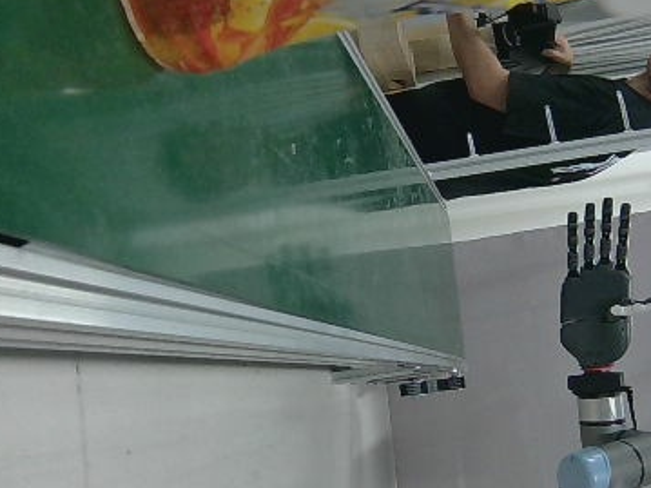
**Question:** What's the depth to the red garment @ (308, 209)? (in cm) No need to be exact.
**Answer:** I'd need a view that shows the red garment, and this one doesn't.

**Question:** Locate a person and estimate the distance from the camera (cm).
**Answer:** (590, 106), 187 cm

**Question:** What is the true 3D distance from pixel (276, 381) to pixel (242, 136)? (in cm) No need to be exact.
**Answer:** 67 cm.

